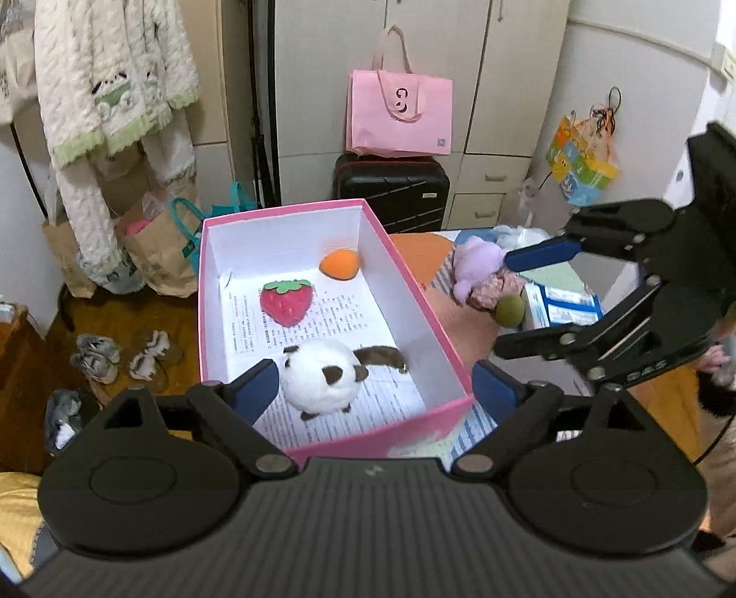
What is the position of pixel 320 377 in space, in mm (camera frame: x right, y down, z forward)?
(-44, 81, 288)

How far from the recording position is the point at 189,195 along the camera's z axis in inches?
39.87

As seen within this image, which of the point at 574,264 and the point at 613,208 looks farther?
the point at 574,264

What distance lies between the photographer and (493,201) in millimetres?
1398

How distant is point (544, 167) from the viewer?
48.05 inches

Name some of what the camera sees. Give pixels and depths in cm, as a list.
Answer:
- purple plush (476, 262): 44.4 cm
- strawberry plush (287, 301): 38.8 cm
- white-and-brown plush (321, 380): 28.8 cm
- small green ball (510, 311): 41.9 cm

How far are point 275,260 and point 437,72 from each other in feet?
2.94

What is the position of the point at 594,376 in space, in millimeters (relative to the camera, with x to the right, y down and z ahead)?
(105, 44, 133)

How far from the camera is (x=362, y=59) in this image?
34.63 inches

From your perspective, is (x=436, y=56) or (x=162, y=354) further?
(x=162, y=354)

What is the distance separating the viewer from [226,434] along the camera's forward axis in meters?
0.07

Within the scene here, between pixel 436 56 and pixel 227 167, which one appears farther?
pixel 227 167

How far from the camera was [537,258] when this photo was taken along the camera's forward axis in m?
0.22

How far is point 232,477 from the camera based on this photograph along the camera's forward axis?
0.173 ft

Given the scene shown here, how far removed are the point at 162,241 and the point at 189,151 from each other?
1.155 ft

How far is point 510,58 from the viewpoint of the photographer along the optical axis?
3.081ft

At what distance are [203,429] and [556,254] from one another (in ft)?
0.75

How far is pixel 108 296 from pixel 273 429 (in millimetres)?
1370
